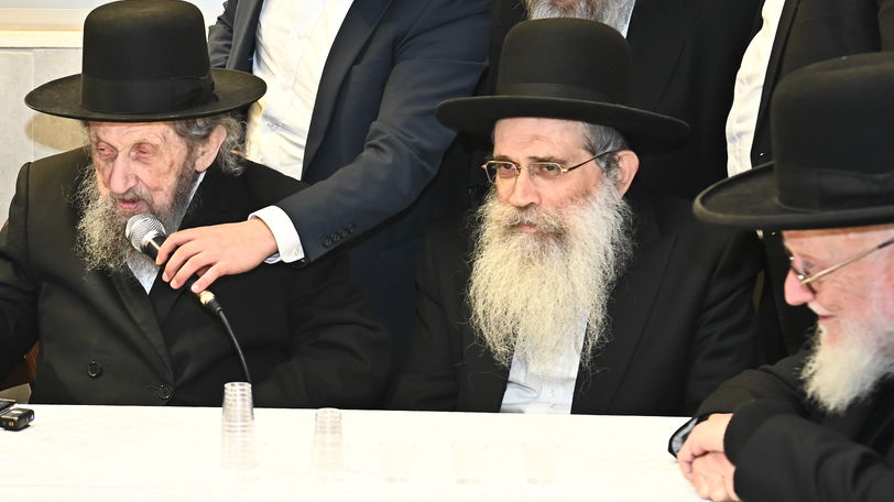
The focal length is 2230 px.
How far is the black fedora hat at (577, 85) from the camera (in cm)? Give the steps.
Endpoints: (436, 110), (689, 135)
Real span ~ 33.6 cm
Span in pixels = sqrt((689 - 436)**2 + (135 - 110)**2) = 254 px
Distance = focal length * real span / span in pixels = 2230 * 33.6 / 254 = 295.0 cm
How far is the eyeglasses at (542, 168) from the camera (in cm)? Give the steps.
Endpoints: (482, 167), (617, 158)
Real span ~ 18.1 cm
Span in pixels = sqrt((617 - 482)**2 + (167 - 158)**2) = 135 px
Distance = focal length * real span / span in pixels = 2230 * 18.1 / 135 = 299.0 cm
